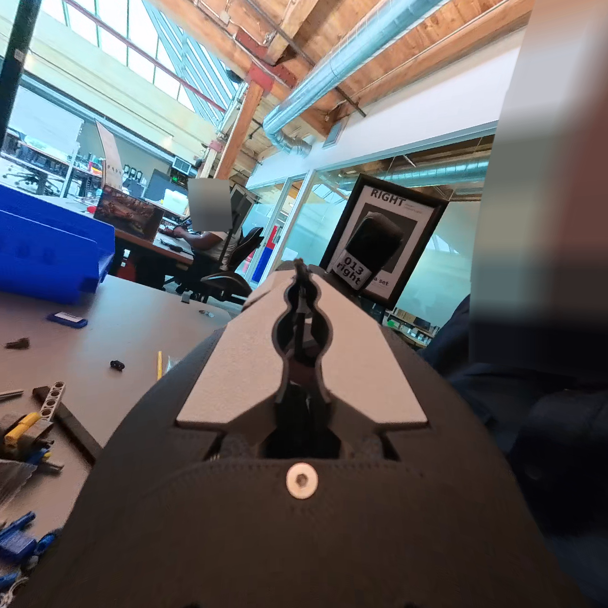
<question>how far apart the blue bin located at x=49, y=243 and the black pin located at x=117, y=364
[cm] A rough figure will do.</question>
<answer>19</answer>
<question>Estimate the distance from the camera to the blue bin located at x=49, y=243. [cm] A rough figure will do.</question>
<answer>33</answer>
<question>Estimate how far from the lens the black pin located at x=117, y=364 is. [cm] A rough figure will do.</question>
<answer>29</answer>
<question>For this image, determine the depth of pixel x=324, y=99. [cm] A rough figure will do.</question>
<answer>380</answer>
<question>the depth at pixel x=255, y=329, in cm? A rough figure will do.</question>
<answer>9</answer>
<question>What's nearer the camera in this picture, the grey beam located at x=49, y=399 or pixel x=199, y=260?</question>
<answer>grey beam located at x=49, y=399</answer>
